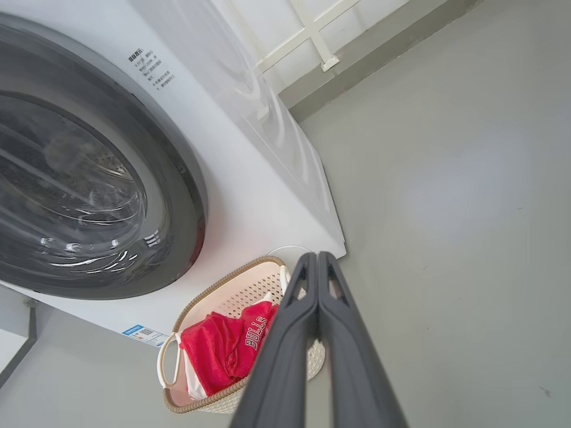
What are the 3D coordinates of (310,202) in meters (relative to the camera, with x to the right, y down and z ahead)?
(0.048, -0.021, 0.552)

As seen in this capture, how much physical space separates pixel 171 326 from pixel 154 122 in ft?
1.773

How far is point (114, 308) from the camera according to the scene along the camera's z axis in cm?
66.7

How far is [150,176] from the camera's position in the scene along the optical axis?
16.72 inches

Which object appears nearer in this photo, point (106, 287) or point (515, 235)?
point (515, 235)

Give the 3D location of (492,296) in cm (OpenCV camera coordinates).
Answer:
(29.6, 12.0, 39.2)

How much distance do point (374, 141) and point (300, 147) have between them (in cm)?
24.7

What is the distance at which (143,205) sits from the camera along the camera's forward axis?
1.568 feet

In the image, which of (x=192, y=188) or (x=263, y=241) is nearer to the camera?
(x=192, y=188)

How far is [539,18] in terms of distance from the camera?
0.701 metres

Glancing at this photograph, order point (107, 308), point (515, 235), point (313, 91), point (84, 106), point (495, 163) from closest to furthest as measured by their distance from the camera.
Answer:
point (84, 106) → point (515, 235) → point (495, 163) → point (107, 308) → point (313, 91)

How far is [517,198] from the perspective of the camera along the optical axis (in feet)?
1.491

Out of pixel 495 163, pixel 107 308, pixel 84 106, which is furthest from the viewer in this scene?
pixel 107 308

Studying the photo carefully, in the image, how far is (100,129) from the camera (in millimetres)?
368

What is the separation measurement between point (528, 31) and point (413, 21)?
0.410 m

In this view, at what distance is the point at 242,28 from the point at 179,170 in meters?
0.965

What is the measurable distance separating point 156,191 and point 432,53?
959mm

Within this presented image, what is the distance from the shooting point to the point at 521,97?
1.887 feet

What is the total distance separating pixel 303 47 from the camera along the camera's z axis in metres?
1.175

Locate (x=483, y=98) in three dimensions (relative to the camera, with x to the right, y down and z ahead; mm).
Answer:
(467, -273, 646)

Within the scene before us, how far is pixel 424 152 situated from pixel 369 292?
362 mm

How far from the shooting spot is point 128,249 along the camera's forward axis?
1.732 ft
